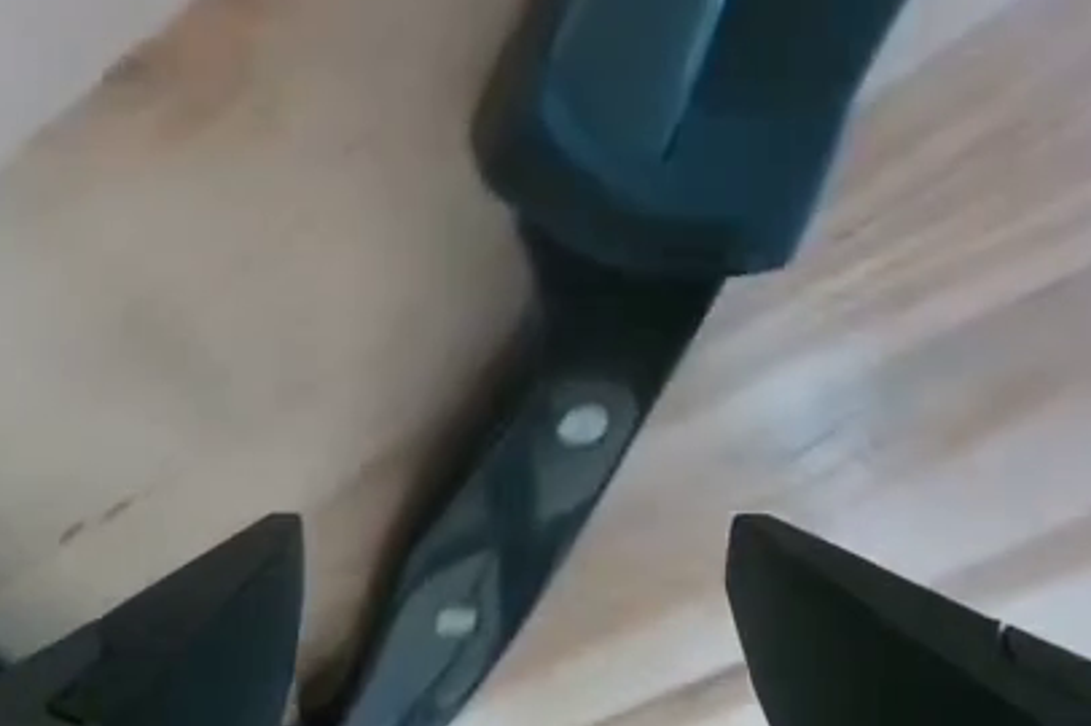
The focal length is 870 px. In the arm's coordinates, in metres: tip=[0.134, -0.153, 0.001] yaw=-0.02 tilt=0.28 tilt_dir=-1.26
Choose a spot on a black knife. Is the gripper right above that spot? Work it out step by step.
Black knife: at (501, 541)
Going straight down, the gripper lands at: (520, 500)
Error right in the picture ~ -0.002 m
Error up in the picture ~ -0.008 m
Picture right, in the arm's axes = (cos(yaw), sin(yaw)) = (cos(-0.02), sin(-0.02)) = (1.000, -0.020)
Picture up, in the arm's axes = (-sin(yaw), cos(yaw)) = (0.020, 1.000)
Move = error right * picture right + error up * picture up = -0.002 * (1.000, -0.020) + (-0.008) * (0.020, 1.000) = (-0.002, -0.008) m
Target = tip + move = (0.134, -0.153) + (-0.002, -0.008) = (0.132, -0.161) m
Distance to move = sqrt((-0.002)**2 + (-0.008)**2) = 0.008 m
Lined up (within 0.02 m)? 0.008 < 0.02, so yes
